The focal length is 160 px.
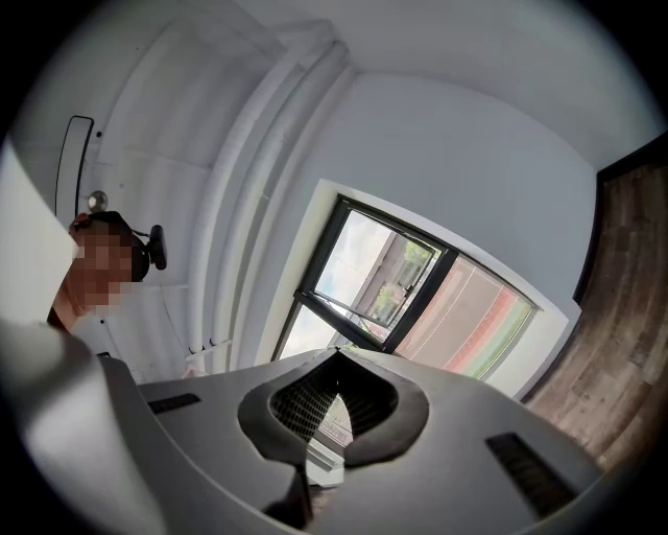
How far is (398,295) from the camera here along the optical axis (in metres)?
1.328

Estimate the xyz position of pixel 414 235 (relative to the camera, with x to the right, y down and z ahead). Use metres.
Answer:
(0.515, -0.229, 0.963)

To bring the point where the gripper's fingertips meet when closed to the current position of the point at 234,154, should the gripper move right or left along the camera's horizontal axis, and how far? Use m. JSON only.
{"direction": "left", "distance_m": 0.514}

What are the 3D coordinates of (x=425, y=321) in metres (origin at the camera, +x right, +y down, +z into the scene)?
(0.678, 0.390, 1.082)

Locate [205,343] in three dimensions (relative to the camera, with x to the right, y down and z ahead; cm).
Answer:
(-110.7, 61.3, 102.4)

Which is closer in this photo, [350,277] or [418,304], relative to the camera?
[418,304]

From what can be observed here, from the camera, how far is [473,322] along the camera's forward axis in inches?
36.90

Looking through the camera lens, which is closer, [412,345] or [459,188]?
[459,188]

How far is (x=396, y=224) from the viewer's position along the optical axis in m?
1.006

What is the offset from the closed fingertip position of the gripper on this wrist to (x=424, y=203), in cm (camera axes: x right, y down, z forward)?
(43.0, -37.7, 56.3)

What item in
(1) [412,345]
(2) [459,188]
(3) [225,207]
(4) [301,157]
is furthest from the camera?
(1) [412,345]

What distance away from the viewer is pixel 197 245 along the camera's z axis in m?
0.692

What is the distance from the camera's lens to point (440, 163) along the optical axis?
61.5 centimetres

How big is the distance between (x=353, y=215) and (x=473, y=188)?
2.931ft

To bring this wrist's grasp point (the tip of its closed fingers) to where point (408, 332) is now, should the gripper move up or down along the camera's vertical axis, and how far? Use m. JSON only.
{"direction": "down", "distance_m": 0.389}

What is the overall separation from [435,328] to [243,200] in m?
1.582

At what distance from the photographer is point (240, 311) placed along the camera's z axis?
1.209m

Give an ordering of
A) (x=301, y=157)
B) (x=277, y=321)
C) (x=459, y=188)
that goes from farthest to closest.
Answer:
1. (x=277, y=321)
2. (x=301, y=157)
3. (x=459, y=188)

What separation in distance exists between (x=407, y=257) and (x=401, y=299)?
371mm

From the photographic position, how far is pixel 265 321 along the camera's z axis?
3.928 feet

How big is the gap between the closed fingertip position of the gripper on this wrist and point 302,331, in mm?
1611

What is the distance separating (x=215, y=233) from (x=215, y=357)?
1155 millimetres

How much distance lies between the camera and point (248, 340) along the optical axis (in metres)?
1.328

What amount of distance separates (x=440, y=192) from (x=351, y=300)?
1075mm

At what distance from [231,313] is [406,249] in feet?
5.108

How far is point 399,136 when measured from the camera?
0.694 meters

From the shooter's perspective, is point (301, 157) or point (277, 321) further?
point (277, 321)
